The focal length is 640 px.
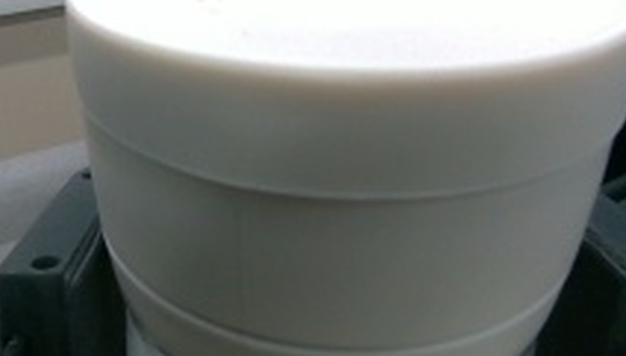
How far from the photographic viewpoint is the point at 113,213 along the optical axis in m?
0.062

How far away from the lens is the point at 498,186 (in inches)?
2.07

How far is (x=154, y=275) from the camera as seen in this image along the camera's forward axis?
6.1cm

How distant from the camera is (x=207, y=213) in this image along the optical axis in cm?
5.3

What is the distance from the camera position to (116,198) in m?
0.061

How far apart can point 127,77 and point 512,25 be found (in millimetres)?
32

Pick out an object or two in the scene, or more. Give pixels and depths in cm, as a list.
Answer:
- white-capped jar (351, 183): 5.0 cm

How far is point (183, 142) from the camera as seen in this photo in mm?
51

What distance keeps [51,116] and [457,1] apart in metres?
1.569

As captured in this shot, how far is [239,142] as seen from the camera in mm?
49

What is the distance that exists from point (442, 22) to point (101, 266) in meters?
0.049

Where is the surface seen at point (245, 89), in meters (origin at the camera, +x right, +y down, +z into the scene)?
(-0.005, -0.007, 0.047)

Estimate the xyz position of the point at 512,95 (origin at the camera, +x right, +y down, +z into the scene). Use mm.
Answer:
(15, -6, 49)

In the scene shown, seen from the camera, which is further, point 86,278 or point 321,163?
point 86,278

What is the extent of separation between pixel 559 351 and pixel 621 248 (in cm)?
1.7

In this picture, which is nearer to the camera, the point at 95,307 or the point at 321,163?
the point at 321,163

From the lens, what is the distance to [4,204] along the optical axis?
6.453 ft
